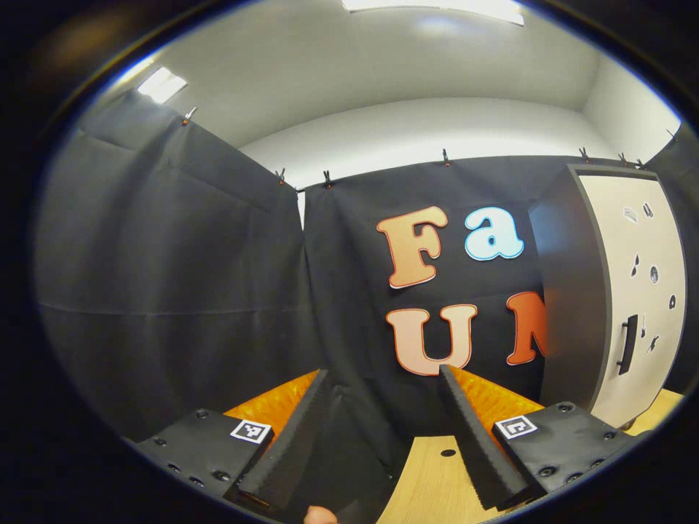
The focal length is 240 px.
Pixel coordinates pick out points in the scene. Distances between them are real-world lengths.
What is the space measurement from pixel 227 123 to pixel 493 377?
9.305 feet

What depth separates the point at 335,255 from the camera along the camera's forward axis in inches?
38.99

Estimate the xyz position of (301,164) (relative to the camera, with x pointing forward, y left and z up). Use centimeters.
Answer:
(152.6, 37.0, 79.7)

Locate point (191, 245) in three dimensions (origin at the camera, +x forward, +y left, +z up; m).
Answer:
(0.489, 0.401, 0.047)

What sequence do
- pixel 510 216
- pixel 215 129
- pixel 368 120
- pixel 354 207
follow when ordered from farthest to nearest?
1. pixel 215 129
2. pixel 368 120
3. pixel 354 207
4. pixel 510 216

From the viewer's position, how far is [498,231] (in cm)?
72.9

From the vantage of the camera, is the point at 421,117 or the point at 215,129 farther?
the point at 215,129

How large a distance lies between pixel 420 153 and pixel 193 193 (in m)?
0.965

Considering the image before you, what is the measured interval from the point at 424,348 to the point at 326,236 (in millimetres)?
663

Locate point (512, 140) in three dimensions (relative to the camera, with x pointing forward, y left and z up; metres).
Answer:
(1.003, -0.991, 0.896)

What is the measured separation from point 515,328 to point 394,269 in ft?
1.719

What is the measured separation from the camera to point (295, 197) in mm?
1085

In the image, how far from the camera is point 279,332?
70.9 cm

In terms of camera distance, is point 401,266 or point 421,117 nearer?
point 401,266

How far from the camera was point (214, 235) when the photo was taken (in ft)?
1.865

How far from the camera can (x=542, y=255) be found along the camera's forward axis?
0.507 m

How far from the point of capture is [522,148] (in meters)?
0.890

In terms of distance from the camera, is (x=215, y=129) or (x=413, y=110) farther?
(x=215, y=129)

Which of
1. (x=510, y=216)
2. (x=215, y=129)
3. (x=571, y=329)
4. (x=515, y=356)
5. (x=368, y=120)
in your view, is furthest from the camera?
(x=215, y=129)

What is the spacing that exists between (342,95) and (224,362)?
2126 millimetres

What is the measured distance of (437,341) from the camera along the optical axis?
0.755m

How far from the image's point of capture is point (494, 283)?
0.700 meters

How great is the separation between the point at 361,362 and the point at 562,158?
56.11 inches
